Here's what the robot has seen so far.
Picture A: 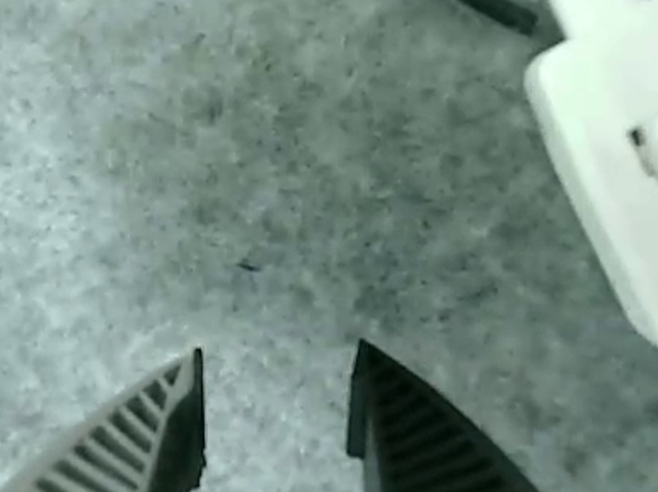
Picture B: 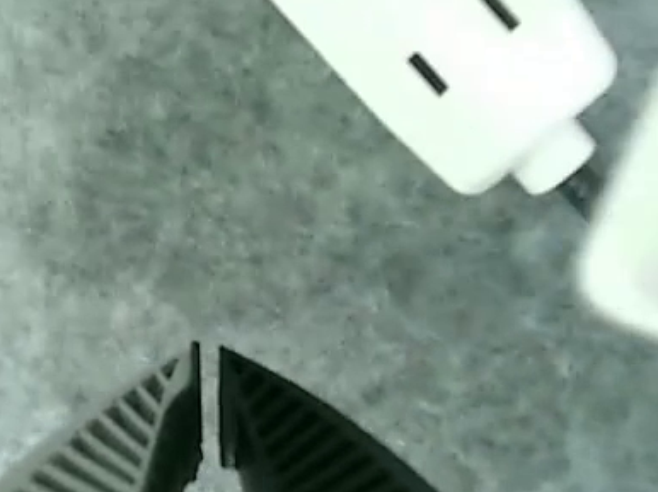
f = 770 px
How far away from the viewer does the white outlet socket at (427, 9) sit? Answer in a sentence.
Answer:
The distance between the lens and the white outlet socket at (427, 9) is 0.102 m.
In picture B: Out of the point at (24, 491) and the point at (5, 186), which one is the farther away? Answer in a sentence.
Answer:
Depth comparison of the point at (24, 491) and the point at (5, 186): the farther is the point at (5, 186).
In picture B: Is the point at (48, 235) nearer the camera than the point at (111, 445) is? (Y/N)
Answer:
N
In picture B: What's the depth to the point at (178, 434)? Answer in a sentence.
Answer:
The distance between the lens and the point at (178, 434) is 0.106 m.
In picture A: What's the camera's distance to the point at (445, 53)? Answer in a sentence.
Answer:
By my estimate, the point at (445, 53) is 0.126 m from the camera.
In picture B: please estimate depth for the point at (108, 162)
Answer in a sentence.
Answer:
The distance between the camera and the point at (108, 162) comes out to 0.129 m.
